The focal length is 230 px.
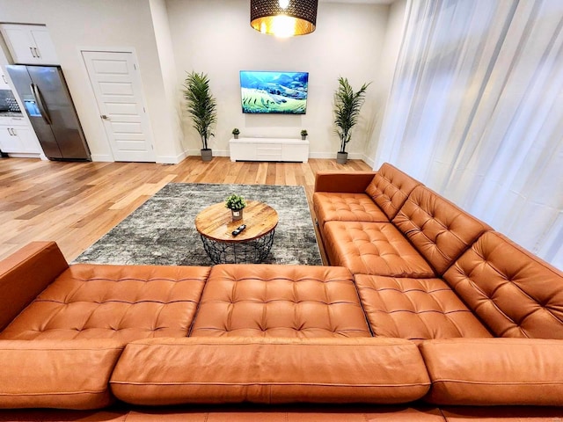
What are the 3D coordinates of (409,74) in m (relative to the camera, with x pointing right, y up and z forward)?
(1.71, 1.83, 3.07)

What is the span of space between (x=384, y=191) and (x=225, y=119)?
160 inches

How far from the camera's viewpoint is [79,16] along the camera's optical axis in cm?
389

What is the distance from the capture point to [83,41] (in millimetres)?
4039

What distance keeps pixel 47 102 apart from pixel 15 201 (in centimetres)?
238

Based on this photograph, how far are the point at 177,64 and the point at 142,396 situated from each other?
5.72 meters

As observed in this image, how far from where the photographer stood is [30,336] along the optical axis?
101cm

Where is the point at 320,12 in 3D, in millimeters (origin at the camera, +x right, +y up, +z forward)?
(745, 3777, 4363)

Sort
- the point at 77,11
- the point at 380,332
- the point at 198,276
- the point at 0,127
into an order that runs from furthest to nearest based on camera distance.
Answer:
the point at 0,127 → the point at 77,11 → the point at 198,276 → the point at 380,332

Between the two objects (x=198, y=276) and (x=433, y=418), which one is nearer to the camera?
(x=433, y=418)

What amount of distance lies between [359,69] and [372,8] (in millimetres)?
1000

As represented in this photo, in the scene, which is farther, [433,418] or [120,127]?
[120,127]

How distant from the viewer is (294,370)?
2.08 feet

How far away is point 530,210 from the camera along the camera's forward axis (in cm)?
154

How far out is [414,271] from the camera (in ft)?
4.92

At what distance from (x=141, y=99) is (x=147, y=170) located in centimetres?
135

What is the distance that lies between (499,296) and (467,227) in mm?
448

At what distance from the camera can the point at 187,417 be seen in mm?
633

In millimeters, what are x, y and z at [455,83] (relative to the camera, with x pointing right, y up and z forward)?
(1698, 1251, 2240)

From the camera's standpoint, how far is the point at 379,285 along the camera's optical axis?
138 centimetres

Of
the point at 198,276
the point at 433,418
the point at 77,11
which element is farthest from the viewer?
the point at 77,11

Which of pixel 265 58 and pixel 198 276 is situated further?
pixel 265 58

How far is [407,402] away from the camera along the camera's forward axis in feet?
2.17
